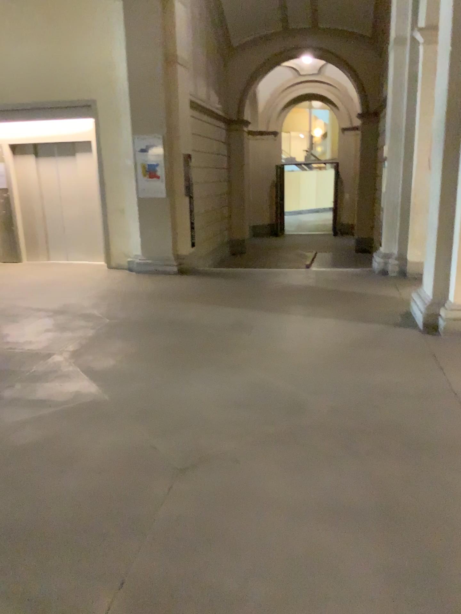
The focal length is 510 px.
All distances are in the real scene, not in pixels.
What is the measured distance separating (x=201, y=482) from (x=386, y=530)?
89 cm

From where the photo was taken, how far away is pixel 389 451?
2777mm

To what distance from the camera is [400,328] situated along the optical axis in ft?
16.0

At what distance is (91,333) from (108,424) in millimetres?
1929

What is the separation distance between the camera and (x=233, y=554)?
2055 mm

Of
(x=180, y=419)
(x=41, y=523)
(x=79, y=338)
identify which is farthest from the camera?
(x=79, y=338)

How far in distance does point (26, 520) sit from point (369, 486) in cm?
161

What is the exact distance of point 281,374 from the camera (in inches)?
152

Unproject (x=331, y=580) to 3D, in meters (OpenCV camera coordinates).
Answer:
(0.38, 1.05, 1.90)

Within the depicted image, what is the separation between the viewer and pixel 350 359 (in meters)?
4.11

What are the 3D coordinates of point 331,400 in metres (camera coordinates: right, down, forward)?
(0.68, 0.67, 3.39)

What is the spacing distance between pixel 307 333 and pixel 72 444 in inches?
100

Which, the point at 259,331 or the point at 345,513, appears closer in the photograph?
the point at 345,513

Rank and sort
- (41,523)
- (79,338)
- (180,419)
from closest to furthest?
(41,523) → (180,419) → (79,338)

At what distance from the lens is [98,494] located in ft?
8.06

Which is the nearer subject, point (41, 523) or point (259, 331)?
point (41, 523)

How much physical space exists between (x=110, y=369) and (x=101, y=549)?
2033 millimetres

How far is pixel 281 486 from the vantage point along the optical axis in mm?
2484

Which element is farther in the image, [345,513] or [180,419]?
[180,419]

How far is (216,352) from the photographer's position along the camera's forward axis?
4.36 meters

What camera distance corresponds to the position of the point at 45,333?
16.2ft

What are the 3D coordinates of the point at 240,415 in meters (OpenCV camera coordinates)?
(0.07, 0.73, 3.23)

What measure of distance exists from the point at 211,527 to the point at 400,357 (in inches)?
98.0
